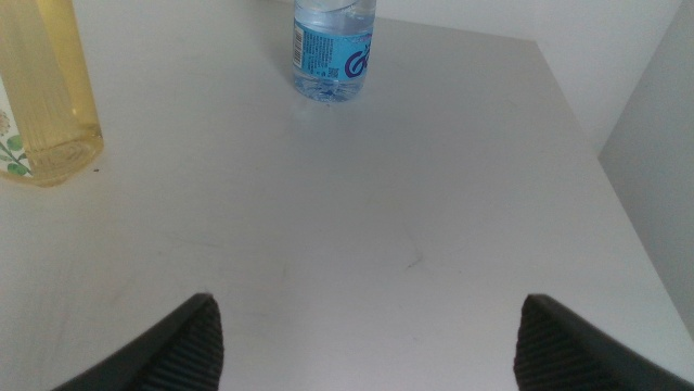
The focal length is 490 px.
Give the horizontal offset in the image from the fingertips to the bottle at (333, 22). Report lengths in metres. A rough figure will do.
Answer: left by 0.02 m
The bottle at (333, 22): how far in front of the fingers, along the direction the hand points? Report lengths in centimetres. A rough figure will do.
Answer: ~30 cm
